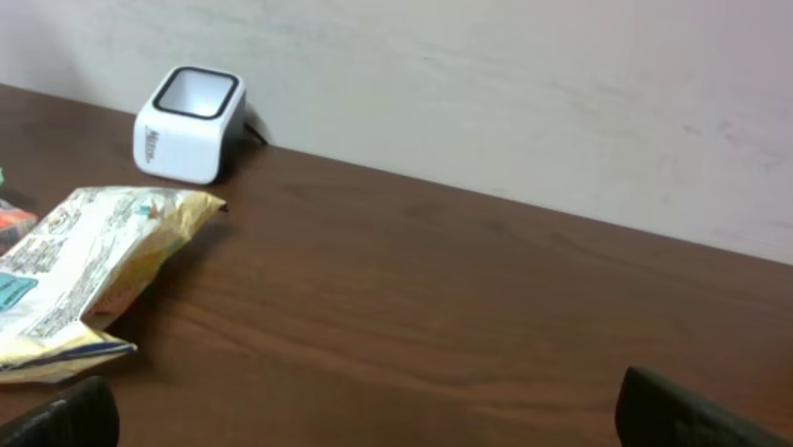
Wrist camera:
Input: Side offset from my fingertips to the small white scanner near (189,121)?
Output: My estimate is 16.9 centimeters left.
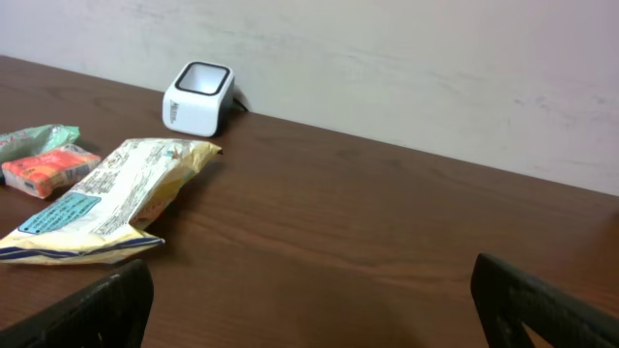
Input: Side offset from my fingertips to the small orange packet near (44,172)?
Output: My estimate is 26.8 centimeters left.
